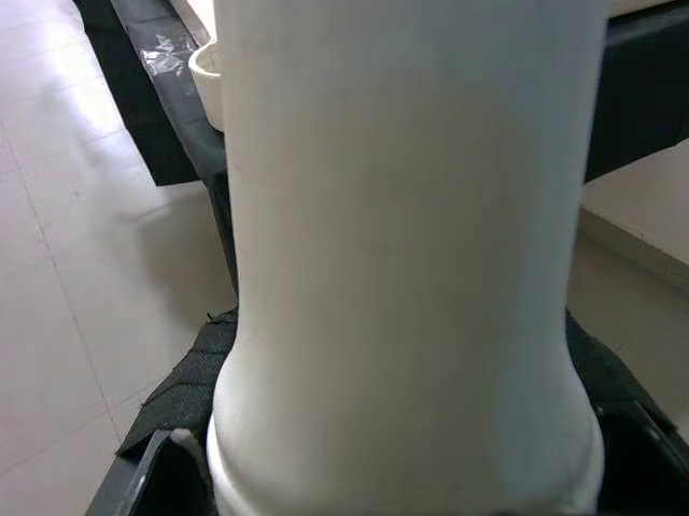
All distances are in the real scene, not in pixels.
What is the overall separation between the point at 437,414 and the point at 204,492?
0.120ft

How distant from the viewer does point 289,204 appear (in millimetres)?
56

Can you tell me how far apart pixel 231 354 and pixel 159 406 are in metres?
0.013

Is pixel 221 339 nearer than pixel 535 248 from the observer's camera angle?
No

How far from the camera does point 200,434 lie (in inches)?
2.43

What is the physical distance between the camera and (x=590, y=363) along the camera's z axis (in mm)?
70

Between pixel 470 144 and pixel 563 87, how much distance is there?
15 millimetres

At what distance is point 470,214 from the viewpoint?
51 mm

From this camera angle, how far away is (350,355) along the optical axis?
0.056m

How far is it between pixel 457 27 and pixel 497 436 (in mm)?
51

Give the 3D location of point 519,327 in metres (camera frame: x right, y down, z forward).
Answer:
(0.023, 0.009, 0.059)

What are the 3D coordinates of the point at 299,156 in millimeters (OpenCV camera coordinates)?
(-6, -13, 53)

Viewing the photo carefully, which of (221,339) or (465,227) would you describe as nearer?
(465,227)

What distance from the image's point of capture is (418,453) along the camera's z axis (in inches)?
2.21

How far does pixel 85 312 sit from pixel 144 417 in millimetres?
1124

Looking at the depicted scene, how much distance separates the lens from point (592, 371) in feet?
0.225

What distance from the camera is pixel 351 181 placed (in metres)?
0.051

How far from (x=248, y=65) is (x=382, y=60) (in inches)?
0.77

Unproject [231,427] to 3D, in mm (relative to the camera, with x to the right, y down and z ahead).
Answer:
(-16, 24, 61)

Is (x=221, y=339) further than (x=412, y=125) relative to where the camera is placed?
Yes

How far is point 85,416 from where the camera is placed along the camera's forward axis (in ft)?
2.844
